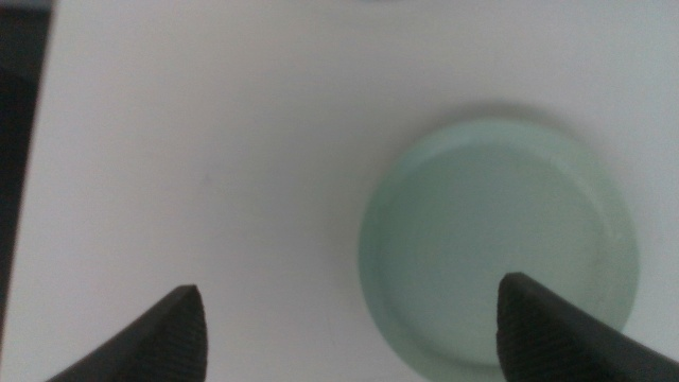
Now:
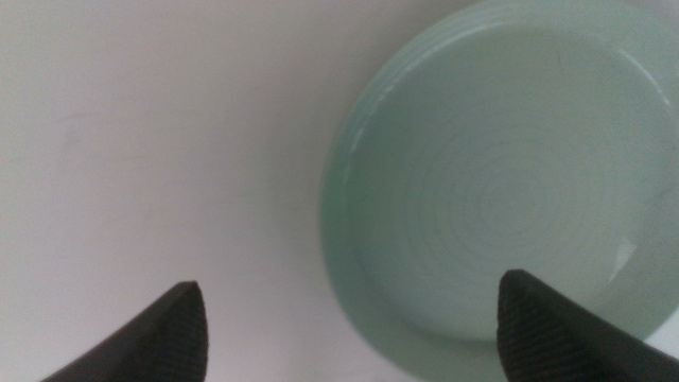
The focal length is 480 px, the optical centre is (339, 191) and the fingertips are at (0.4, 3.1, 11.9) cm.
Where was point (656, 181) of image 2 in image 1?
[592, 252]
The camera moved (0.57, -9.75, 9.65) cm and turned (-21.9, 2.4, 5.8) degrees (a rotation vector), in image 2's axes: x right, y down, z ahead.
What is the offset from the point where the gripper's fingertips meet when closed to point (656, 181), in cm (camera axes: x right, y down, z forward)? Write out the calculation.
Match in image 1: (592, 252)
Lens distortion: small
With the camera's turn undone = (592, 252) rotated by (21.9, -2.4, -5.8) degrees = (571, 41)
Shift in y = 41 - 181 = -140 px
Pixels from centre = 41 - 191 = -150 px
Depth = (focal length · move down - pixels from centre · move ahead) / shift = (480 · (-9.75) - (-150) · 9.65) / (-140) = (-4680 - (-1447.5)) / (-140) = -3232.5 / (-140) = 23.1 cm
Right of the camera = (x - centre x) · depth / focal length = (656 - 339) · 23.1 / 480 = 15.3 cm
Down from the camera = (y - centre y) · depth / focal length = (181 - 191) · 23.1 / 480 = -0.5 cm
From the fingertips = (right, down, depth) - fingertips = (15.3, -0.5, 23.1) - (0.4, 3.1, 11.9) = (14.9, -3.6, 11.2) cm
If I closed now, would that point be between the fingertips? no
